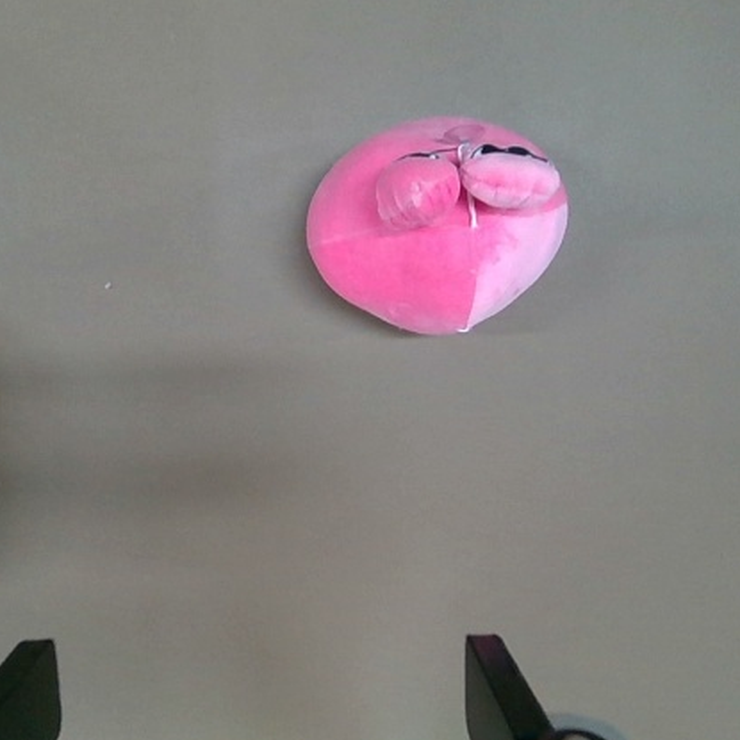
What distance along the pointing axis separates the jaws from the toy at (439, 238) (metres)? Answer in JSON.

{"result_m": 0.293}

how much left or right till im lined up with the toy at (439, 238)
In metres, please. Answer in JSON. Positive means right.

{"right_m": 0.097}

